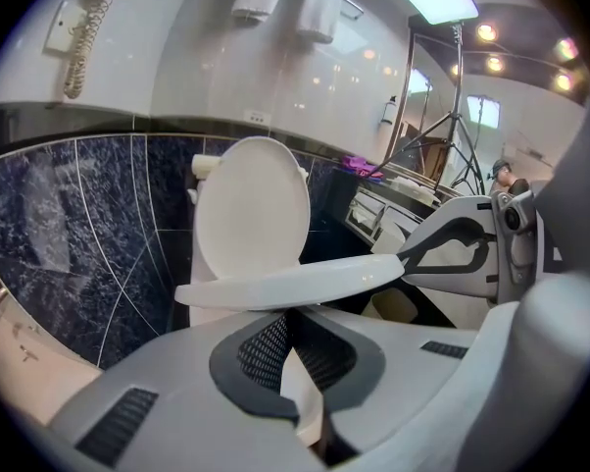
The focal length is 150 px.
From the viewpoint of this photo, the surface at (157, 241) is 54 centimetres away.
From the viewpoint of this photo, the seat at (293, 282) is 9 centimetres away.
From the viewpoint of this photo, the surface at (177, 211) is 53 centimetres away.
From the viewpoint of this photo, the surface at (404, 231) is 41 centimetres away.
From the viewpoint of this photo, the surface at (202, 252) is 39 centimetres away.
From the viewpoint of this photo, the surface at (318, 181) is 70 centimetres away.
